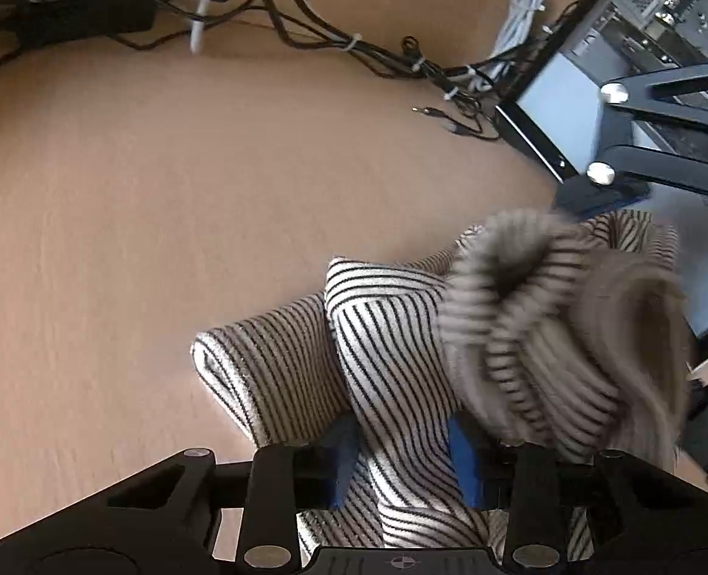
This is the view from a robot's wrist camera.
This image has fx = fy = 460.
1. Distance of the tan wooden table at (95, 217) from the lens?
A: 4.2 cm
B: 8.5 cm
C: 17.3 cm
C
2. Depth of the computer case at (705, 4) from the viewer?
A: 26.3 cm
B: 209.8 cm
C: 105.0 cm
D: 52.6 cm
A
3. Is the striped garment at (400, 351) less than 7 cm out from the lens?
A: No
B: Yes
A
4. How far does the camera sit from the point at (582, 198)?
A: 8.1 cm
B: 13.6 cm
B
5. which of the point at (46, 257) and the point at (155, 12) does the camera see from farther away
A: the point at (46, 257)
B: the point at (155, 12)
B
